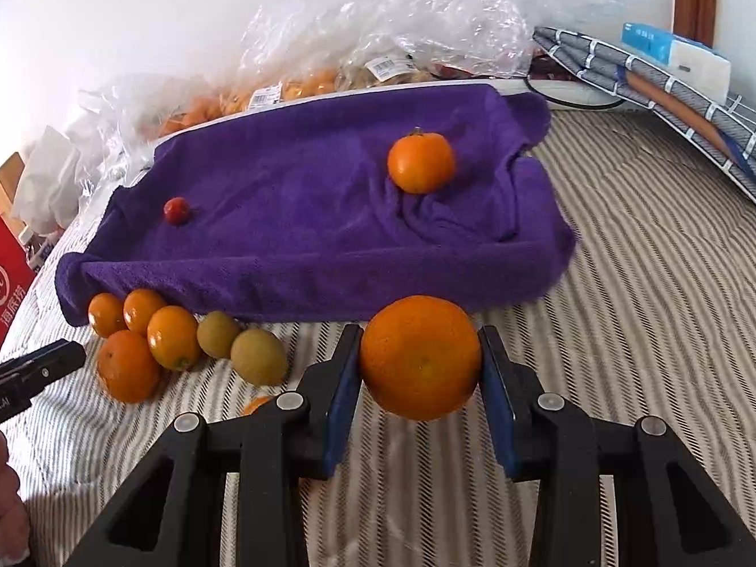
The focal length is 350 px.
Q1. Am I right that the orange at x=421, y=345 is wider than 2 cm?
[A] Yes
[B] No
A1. A

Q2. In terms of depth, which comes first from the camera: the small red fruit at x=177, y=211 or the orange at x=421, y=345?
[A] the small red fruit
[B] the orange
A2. B

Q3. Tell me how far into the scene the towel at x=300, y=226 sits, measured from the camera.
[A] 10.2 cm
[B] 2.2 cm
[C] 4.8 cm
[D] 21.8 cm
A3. D

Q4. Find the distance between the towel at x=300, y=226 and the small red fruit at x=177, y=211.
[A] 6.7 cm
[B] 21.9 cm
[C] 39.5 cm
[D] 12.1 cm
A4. D

